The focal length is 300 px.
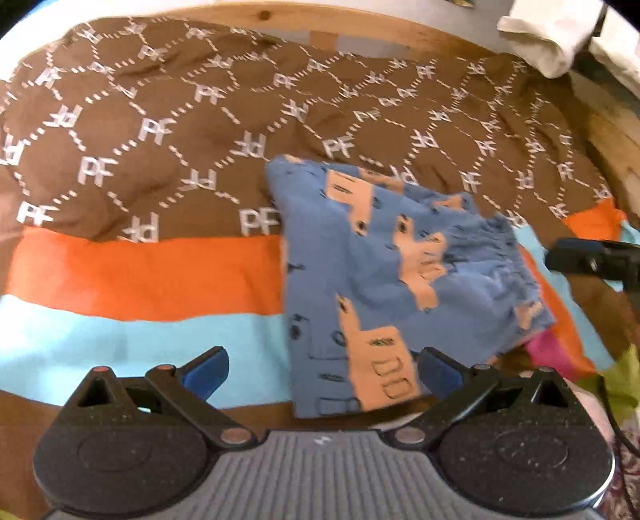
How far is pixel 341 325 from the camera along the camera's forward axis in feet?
0.566

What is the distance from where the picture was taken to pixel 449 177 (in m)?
0.296

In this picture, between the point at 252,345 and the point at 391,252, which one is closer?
the point at 252,345

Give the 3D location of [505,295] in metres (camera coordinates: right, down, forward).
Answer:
(0.138, 0.013, 0.195)

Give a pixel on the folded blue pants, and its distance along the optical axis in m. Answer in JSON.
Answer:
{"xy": [392, 280], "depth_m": 0.200}

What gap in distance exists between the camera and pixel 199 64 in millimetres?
277

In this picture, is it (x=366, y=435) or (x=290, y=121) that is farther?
(x=290, y=121)

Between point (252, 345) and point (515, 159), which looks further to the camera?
point (515, 159)

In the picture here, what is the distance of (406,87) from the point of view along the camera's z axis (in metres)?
0.400

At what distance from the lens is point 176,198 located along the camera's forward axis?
0.737 ft

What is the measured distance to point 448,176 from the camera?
0.296 meters

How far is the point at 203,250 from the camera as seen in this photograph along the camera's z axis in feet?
0.696

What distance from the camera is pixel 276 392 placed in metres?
0.156

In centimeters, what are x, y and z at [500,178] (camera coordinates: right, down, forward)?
(22.4, -12.6, 31.3)

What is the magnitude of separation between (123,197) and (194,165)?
0.074m

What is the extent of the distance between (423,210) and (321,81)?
278 millimetres

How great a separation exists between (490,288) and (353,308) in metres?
0.107

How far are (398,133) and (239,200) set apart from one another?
19.3 cm
